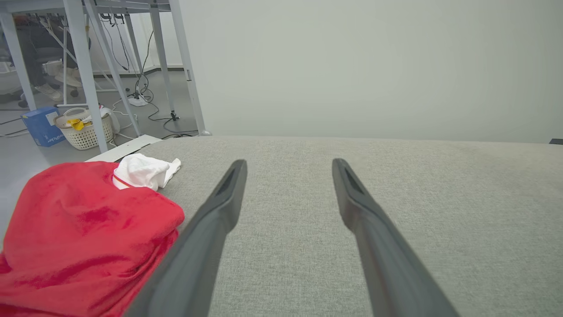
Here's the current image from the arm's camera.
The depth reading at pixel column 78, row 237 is 0.211 m.
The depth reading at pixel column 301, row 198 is 0.280 m.
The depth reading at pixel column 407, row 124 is 0.614 m.
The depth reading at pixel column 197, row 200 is 0.282 m.
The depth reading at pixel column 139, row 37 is 2.059 m.
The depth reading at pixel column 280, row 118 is 0.655 m.
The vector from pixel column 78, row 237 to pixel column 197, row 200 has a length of 0.124 m.
